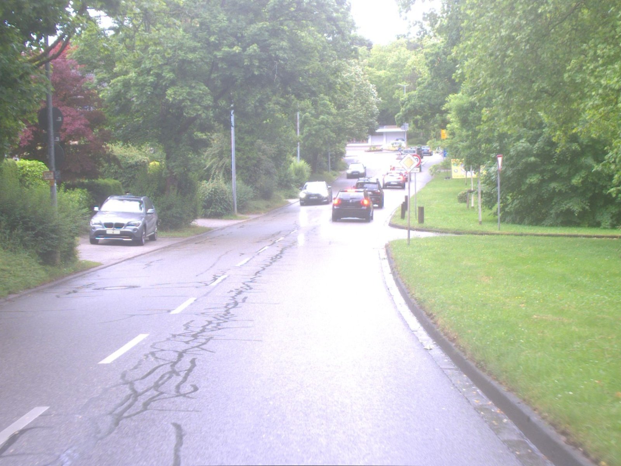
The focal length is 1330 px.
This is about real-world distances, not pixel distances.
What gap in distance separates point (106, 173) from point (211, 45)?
696 cm

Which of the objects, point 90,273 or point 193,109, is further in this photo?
point 193,109

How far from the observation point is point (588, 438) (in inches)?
316

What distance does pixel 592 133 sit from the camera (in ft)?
153

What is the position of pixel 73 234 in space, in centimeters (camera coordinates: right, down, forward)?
(-513, 3, 2868)

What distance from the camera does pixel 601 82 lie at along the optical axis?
115ft

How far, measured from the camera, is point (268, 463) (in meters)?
8.15

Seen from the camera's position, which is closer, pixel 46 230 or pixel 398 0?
pixel 46 230

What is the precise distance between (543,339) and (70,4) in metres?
7.07

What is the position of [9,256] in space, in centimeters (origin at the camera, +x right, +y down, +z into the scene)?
(-588, 45, 2589)

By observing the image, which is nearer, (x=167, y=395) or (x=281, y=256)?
(x=167, y=395)

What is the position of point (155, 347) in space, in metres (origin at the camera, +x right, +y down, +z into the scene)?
(-1.73, 1.27, 14.84)

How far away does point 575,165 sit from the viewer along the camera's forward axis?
5659 cm

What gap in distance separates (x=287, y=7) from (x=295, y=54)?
67.4 inches

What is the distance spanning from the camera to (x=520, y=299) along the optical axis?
1992 centimetres

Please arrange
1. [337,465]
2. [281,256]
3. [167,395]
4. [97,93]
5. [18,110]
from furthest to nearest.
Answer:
1. [97,93]
2. [281,256]
3. [18,110]
4. [167,395]
5. [337,465]

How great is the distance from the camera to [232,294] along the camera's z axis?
23.1 metres

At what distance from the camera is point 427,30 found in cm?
4280

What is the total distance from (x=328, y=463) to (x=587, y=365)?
3938 millimetres

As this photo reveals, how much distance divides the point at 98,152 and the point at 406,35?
567 inches

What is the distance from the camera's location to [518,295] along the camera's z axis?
67.6 ft

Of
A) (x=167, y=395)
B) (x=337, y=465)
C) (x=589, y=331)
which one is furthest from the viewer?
(x=589, y=331)

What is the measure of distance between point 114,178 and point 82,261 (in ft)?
68.2
